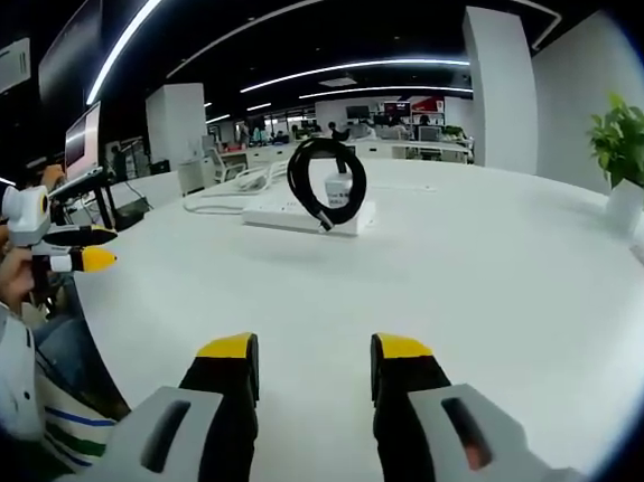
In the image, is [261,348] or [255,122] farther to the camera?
[255,122]

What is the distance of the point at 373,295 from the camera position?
195 millimetres

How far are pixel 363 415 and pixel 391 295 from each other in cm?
10.8

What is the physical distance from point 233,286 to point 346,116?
5.637 m

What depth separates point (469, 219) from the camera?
0.320 m

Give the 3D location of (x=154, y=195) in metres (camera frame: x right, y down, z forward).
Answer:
(-1.478, -0.398, 1.675)

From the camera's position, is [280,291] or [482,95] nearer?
[280,291]

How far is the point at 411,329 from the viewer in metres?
0.155

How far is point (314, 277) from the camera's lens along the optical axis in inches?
9.00

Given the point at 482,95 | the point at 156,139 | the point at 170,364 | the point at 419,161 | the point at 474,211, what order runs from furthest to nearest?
the point at 156,139 → the point at 482,95 → the point at 419,161 → the point at 474,211 → the point at 170,364

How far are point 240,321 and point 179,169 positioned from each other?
4657 mm

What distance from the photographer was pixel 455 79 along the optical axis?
355.3cm

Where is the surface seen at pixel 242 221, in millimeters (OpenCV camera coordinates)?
(-137, -33, 391)

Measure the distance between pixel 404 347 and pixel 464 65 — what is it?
5089mm

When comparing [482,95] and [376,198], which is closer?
[376,198]

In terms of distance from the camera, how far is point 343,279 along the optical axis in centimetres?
22.2

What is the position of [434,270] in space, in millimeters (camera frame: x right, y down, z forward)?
(112, 29, 217)

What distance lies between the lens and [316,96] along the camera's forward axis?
480.1 cm

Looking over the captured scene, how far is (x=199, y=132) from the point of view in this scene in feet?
13.125

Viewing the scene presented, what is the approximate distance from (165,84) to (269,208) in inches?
202.88

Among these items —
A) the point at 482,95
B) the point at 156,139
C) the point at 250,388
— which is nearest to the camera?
the point at 250,388

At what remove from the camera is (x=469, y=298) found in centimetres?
17.2

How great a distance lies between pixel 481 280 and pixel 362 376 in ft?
0.490
